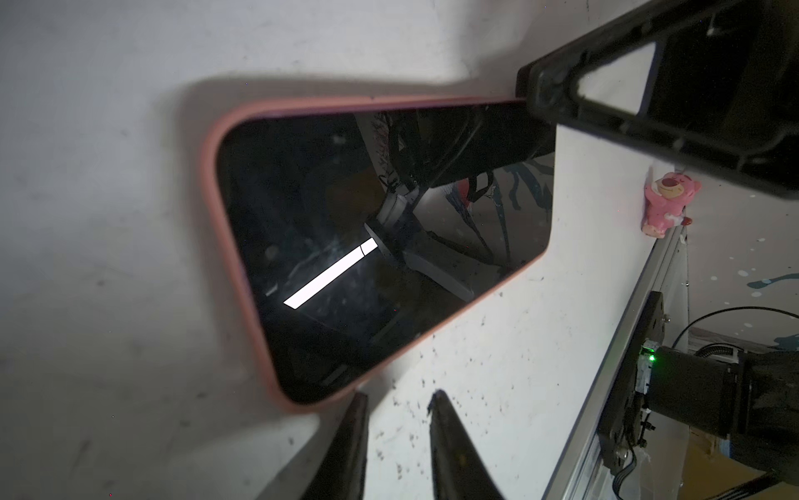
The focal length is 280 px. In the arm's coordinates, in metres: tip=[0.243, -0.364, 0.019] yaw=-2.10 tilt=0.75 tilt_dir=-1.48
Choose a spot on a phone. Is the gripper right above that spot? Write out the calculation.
Phone: at (381, 203)
Spot straight below the gripper: (377, 391)
Gap right in the picture ≈ -0.007 m
Gap up in the picture ≈ 0.062 m
Picture right, in the arm's axes = (cos(yaw), sin(yaw)) = (cos(-2.10), sin(-2.10)) = (-0.505, -0.863)
Picture up, in the arm's axes = (-sin(yaw), cos(yaw)) = (0.863, -0.505)
Move = gap right × picture right + gap up × picture up = -0.007 × (-0.505, -0.863) + 0.062 × (0.863, -0.505) = (0.057, -0.025) m
Target = tip + move = (0.243, -0.364) + (0.057, -0.025) = (0.300, -0.389) m
Distance to move = √(0.057² + (-0.025)²) = 0.062 m
Lined up (within 0.02 m)? 0.062 ≥ 0.02, so no
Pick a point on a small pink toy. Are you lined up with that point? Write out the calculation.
Small pink toy: at (670, 193)
Spot straight below the gripper: (377, 391)
Gap right in the picture ≈ 0.347 m
Gap up in the picture ≈ 0.087 m
Picture right, in the arm's axes = (cos(yaw), sin(yaw)) = (cos(-2.10), sin(-2.10)) = (-0.505, -0.863)
Picture up, in the arm's axes = (-sin(yaw), cos(yaw)) = (0.863, -0.505)
Move = gap right × picture right + gap up × picture up = 0.347 × (-0.505, -0.863) + 0.087 × (0.863, -0.505) = (-0.100, -0.343) m
Target = tip + move = (0.243, -0.364) + (-0.100, -0.343) = (0.143, -0.707) m
Distance to move = √((-0.100)² + (-0.343)²) = 0.357 m
Lined up (within 0.02 m)? 0.357 ≥ 0.02, so no
